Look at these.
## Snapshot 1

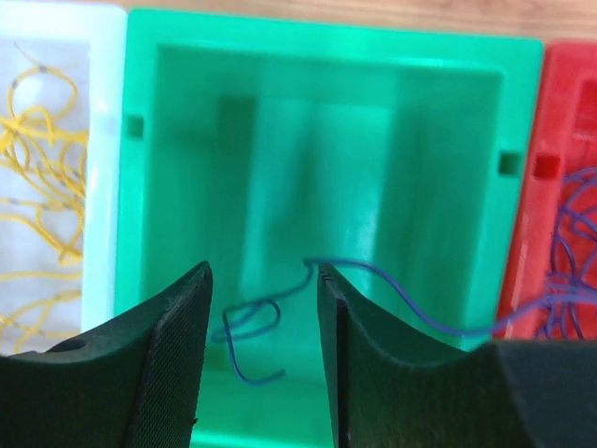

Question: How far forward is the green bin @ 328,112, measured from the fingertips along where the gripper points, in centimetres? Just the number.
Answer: 8

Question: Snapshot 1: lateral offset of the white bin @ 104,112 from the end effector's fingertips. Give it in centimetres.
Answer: 5 to the left

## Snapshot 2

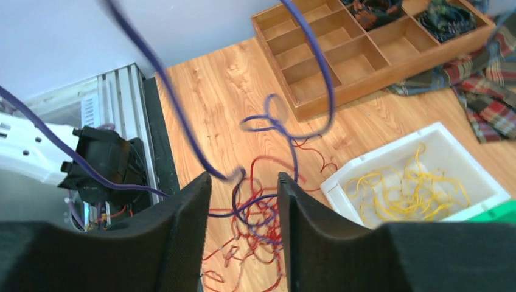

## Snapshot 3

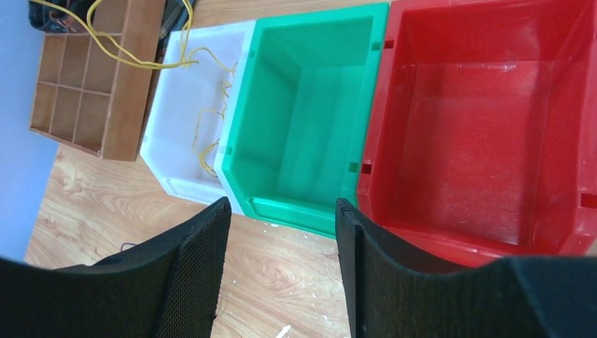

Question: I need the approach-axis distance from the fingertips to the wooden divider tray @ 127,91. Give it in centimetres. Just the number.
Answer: 27

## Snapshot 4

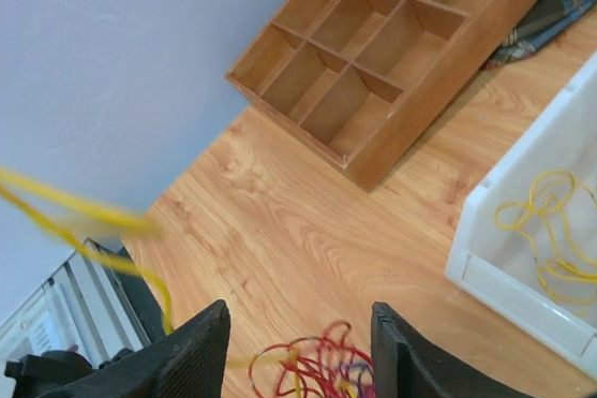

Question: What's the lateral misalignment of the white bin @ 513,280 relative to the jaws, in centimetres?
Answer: 13 to the right

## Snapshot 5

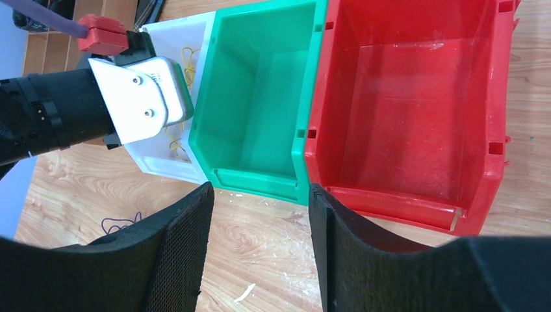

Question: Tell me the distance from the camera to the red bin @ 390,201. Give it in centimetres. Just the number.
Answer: 21

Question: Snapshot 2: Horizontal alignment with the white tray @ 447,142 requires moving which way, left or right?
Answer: right

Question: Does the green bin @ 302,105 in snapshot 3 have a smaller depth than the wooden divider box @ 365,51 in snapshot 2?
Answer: Yes

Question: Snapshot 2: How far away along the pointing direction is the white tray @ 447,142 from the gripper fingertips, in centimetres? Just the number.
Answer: 15

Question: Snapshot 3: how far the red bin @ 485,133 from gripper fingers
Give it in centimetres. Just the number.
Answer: 19

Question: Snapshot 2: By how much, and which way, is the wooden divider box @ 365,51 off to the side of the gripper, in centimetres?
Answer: 21 to the right

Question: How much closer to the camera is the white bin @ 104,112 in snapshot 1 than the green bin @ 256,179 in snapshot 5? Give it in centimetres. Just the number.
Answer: 15

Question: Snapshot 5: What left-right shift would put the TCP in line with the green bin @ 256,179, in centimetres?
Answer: 1 to the left

